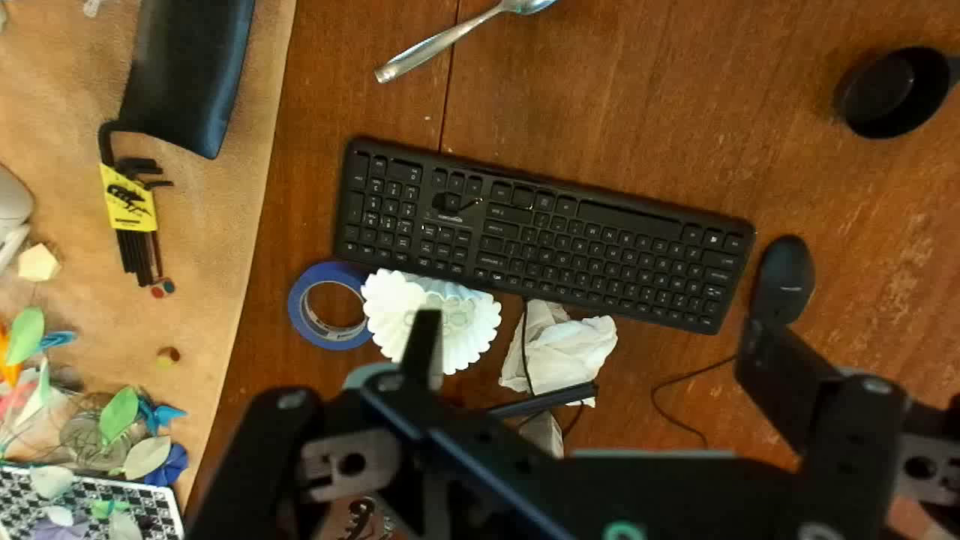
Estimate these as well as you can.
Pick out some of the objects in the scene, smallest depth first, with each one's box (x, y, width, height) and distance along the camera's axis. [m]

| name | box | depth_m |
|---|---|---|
| black measuring cup | [837, 46, 123, 93] | 0.539 |
| metal spoon | [375, 0, 181, 83] | 0.541 |
| black keyboard | [334, 139, 421, 195] | 0.597 |
| black computer mouse | [751, 236, 64, 89] | 0.597 |
| crumpled white tissue | [361, 268, 140, 107] | 0.644 |
| crumpled white tissue | [500, 299, 117, 95] | 0.663 |
| green artificial leaf | [5, 307, 39, 58] | 0.675 |
| blue tape roll | [287, 262, 85, 88] | 0.675 |
| green artificial leaf | [99, 387, 40, 58] | 0.717 |
| green artificial leaf | [123, 436, 49, 43] | 0.741 |
| green artificial leaf | [29, 466, 46, 34] | 0.766 |
| green artificial leaf | [90, 500, 40, 20] | 0.792 |
| black and white checkered board | [0, 466, 184, 74] | 0.794 |
| green artificial leaf | [42, 506, 32, 21] | 0.798 |

